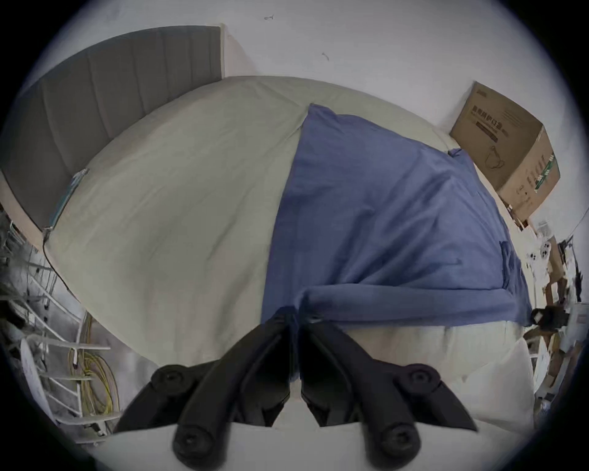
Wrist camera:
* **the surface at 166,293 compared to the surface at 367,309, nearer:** surface at 166,293
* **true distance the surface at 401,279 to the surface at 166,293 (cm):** 22.1
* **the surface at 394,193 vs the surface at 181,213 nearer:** surface at 181,213
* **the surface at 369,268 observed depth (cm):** 16.0
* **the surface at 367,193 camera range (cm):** 21.0
